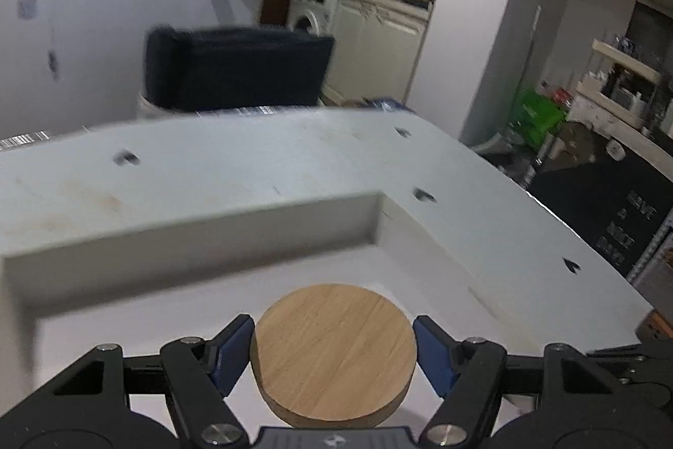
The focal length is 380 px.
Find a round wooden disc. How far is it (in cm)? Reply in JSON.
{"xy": [335, 357], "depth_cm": 12.1}
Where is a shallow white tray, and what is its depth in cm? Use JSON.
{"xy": [192, 229], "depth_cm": 25.5}
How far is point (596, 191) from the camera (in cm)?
127.7
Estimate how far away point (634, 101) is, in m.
1.069
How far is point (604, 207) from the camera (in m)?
1.253
